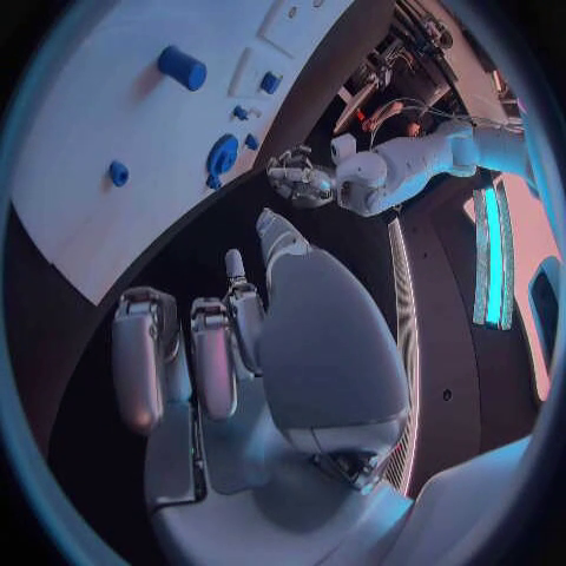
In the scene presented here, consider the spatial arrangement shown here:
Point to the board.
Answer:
[107, 224]

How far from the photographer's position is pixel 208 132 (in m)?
0.154

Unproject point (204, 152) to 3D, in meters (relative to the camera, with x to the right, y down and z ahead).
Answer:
(-0.103, -0.145, 0.177)

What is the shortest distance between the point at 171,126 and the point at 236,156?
5.27 inches

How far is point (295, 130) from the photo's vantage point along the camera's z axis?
1.380ft

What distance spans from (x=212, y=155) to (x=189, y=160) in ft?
0.130

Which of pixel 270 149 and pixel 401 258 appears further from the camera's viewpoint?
pixel 401 258

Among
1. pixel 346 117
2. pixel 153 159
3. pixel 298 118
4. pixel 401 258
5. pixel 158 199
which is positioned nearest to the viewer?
pixel 153 159

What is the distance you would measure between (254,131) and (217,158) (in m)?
0.103

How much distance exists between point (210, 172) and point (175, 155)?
81 mm

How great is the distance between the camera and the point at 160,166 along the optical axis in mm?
125

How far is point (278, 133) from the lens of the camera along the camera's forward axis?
344 millimetres

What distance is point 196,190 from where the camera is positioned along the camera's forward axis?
22.1cm

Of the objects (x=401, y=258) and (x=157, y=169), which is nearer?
(x=157, y=169)

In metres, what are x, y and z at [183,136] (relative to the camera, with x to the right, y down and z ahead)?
(-0.103, -0.127, 0.124)

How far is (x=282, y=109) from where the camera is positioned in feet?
0.843

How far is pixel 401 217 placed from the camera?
209.3 centimetres

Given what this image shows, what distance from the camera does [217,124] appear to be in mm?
156
